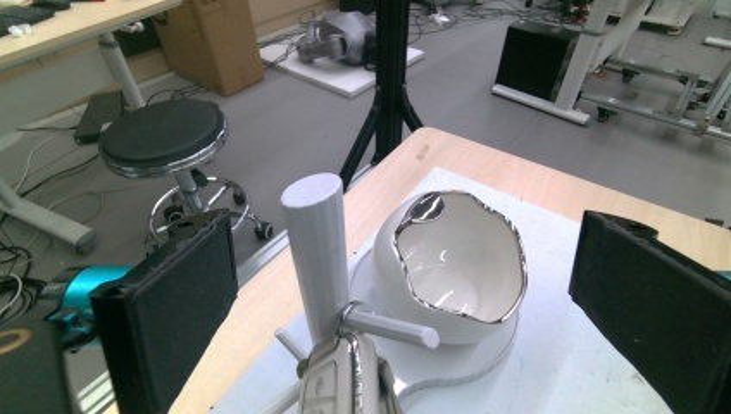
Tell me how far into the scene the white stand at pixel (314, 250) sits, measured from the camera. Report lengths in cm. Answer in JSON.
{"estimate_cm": 12.2}
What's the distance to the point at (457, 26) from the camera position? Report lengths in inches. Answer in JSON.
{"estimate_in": 108.8}
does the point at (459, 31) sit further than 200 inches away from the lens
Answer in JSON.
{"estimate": false}
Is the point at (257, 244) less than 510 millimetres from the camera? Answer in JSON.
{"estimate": false}
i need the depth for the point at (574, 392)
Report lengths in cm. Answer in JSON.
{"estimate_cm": 31.7}
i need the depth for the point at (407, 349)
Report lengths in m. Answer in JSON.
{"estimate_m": 0.331}
